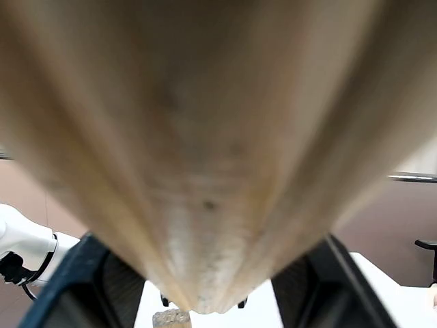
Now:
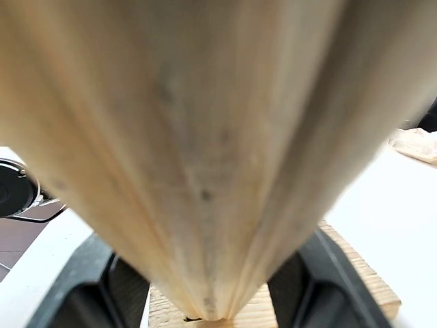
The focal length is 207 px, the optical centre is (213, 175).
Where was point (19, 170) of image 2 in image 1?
out of view
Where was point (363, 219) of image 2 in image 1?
out of view
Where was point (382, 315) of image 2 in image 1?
on the gripper
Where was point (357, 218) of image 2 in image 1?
out of view
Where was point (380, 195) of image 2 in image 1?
out of view
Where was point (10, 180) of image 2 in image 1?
out of view
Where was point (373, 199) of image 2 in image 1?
out of view
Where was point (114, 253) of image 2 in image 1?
on the gripper
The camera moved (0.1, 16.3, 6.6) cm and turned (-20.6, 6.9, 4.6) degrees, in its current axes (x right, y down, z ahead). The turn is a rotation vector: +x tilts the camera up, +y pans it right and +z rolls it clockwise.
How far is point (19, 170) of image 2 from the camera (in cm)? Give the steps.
Match in image 1: out of view, so can't triangulate
Depth by eye: about 20.8 cm
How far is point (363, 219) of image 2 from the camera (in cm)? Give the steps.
Match in image 1: out of view, so can't triangulate
Depth by eye: about 32.5 cm
